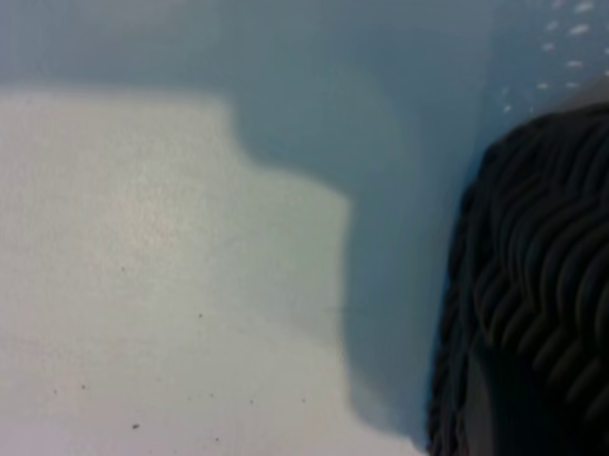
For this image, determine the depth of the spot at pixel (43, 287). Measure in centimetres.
Its depth is about 12.4 cm.
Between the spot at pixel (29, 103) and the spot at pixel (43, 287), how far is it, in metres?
Just about 0.048 m.
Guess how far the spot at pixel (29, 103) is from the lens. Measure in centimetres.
Estimated at 10.1 cm.
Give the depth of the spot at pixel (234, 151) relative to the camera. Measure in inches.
It's 4.7 in away.
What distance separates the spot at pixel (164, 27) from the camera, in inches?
The depth is 4.0 in.
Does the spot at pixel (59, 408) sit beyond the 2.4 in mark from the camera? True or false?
true
